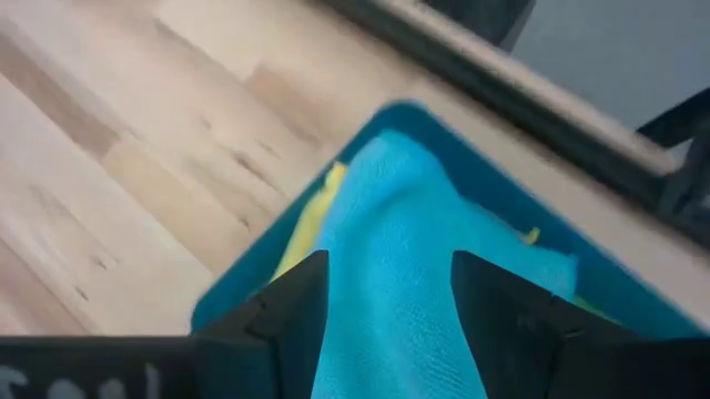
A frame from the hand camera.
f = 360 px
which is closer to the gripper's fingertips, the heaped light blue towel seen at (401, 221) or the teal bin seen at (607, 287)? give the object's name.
the heaped light blue towel
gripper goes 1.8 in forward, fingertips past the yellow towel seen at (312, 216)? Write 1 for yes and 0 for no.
0
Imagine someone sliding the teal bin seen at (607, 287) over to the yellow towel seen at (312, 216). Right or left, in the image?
left
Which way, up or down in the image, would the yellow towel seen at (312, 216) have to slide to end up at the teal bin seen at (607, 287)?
down
